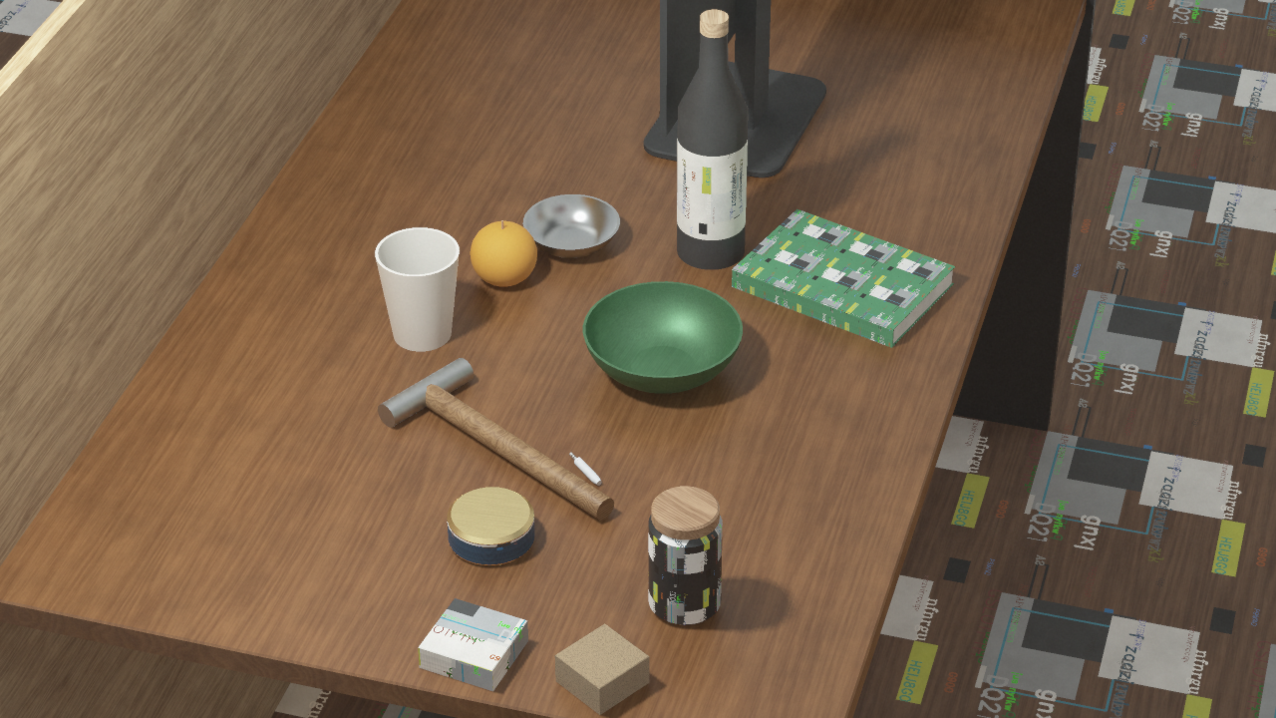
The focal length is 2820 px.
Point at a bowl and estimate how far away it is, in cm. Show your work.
Pixel: (571, 224)
Edge pixels: (523, 226), (618, 226)
Apparent size = 618 - 523 = 95 px
True size ~ 10.6 cm
Distance = focal length * true size / apparent size = 2820 * 10.6 / 95 = 314.7 cm
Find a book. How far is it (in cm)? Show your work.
Pixel: (843, 277)
Edge pixels: (757, 246), (928, 308)
Apparent size = sqrt((928 - 757)**2 + (308 - 246)**2) = 182 px
True size ~ 20.6 cm
Distance = focal length * true size / apparent size = 2820 * 20.6 / 182 = 319.2 cm
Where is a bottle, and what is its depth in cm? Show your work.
Pixel: (712, 157)
Edge pixels: (678, 139), (747, 140)
Apparent size = sqrt((747 - 678)**2 + (140 - 139)**2) = 69 px
True size ~ 7.4 cm
Distance = focal length * true size / apparent size = 2820 * 7.4 / 69 = 302.4 cm
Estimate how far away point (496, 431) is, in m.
2.860
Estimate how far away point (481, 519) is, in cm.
273.8
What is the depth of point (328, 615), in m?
2.681
